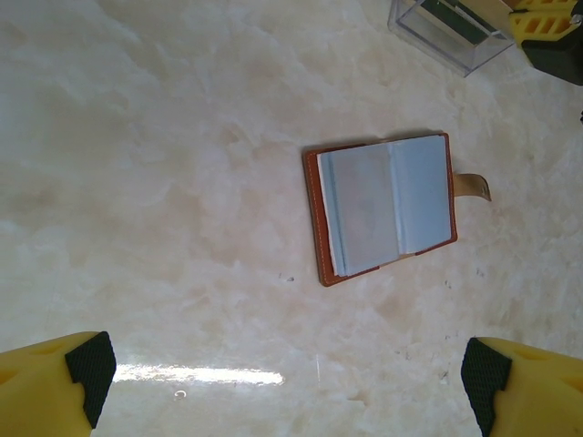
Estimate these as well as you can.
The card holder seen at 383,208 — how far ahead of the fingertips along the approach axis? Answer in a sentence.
The remaining forward travel before the fingers are even with the card holder seen at 383,208 is 194 millimetres.
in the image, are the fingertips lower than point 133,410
No.
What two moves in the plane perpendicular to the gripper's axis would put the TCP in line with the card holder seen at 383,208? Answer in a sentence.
The in-plane displacement from the gripper axis to the card holder seen at 383,208 amounts to 76 millimetres to the right and 44 millimetres down.
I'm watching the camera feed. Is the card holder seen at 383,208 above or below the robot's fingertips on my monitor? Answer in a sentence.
The card holder seen at 383,208 appears above the robot's fingertips in the picture.
